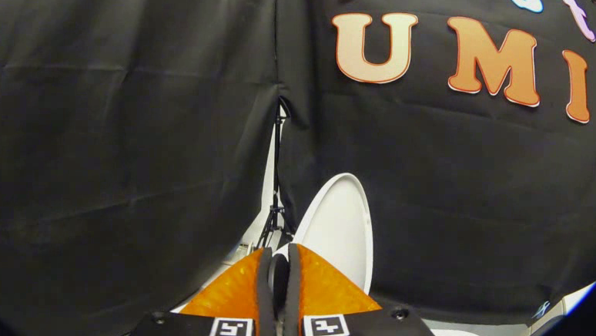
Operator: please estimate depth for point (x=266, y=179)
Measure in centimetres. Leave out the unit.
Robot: 121.1
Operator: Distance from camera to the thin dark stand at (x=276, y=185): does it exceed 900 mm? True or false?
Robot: true
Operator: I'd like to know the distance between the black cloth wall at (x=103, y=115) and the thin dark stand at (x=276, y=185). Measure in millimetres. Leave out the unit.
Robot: 977
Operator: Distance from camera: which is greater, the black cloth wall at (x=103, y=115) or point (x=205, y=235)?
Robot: point (x=205, y=235)
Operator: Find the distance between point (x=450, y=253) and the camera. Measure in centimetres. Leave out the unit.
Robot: 82.1
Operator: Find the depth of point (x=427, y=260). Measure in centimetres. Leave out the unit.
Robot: 88.2
